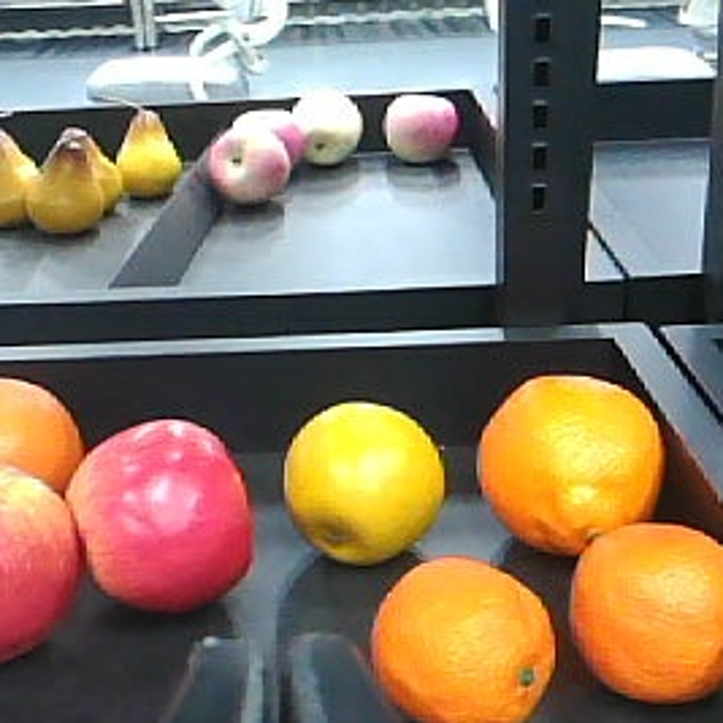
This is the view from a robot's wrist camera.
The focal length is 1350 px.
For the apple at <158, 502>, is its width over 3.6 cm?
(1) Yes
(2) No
1
